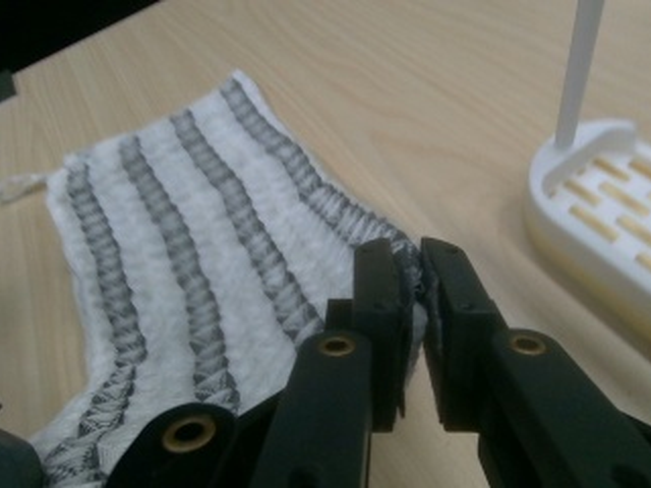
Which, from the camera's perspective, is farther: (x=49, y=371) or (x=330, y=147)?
(x=330, y=147)

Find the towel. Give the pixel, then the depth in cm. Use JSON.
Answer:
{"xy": [186, 253], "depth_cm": 22.8}

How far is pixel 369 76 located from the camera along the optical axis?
0.276m

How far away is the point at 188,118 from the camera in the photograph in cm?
29.1

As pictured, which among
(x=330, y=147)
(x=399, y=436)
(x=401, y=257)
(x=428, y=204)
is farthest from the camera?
(x=330, y=147)

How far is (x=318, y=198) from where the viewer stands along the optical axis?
0.224 metres

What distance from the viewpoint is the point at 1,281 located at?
0.832 feet

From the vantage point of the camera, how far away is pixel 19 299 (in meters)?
0.243

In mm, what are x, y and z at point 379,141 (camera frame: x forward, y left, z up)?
(244, -30, 57)

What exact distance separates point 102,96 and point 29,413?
22.7 cm

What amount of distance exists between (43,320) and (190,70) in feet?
0.641

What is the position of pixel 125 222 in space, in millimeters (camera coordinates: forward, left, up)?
(253, 110, 12)

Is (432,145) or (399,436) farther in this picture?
(432,145)

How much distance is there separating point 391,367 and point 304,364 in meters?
0.018

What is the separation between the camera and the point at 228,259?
0.717ft

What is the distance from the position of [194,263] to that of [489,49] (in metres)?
0.212

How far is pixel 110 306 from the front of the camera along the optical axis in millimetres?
224

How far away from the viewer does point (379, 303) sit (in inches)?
3.16
